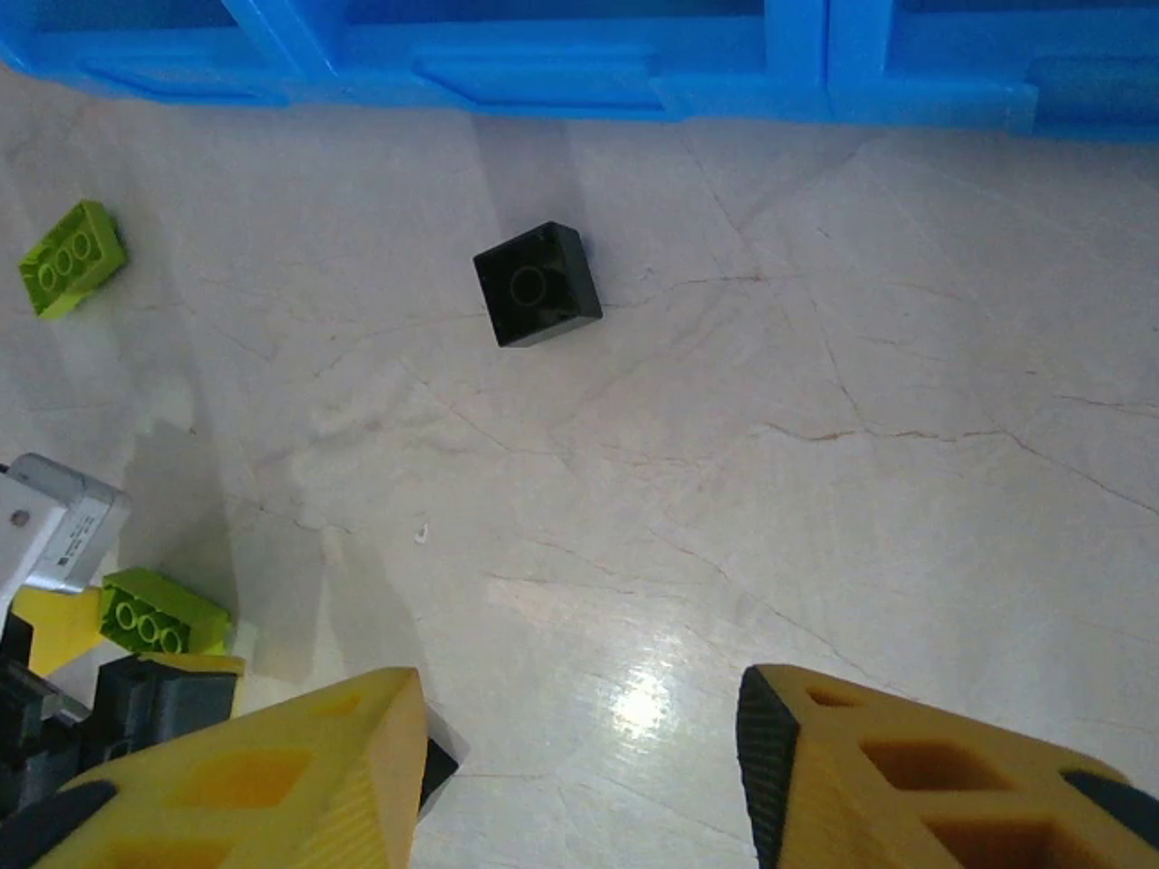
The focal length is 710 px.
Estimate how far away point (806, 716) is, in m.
0.074
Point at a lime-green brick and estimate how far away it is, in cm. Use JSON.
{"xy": [78, 254], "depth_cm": 34.0}
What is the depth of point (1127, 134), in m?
0.166
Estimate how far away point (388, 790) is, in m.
0.076
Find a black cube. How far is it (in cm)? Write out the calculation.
Position in the image: (536, 276)
Endpoints: (486, 299), (587, 269)
Size in the image = √((587 − 486)² + (299 − 269)²) = 105 px
True size ≈ 3.4 cm
Depth = focal length × true size / size in the image = 710 × 3.4 / 105 = 23.0 cm
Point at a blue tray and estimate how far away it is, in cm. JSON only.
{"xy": [1056, 67], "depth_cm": 14.0}
